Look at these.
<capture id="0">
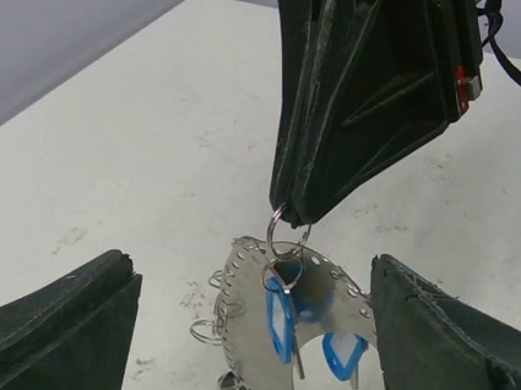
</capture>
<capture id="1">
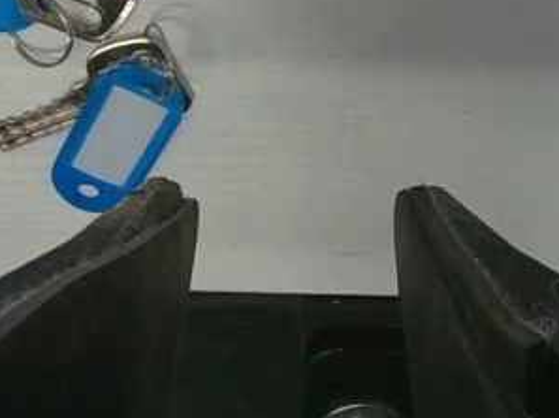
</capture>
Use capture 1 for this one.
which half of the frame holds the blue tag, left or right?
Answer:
left
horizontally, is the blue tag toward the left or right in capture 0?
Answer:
right
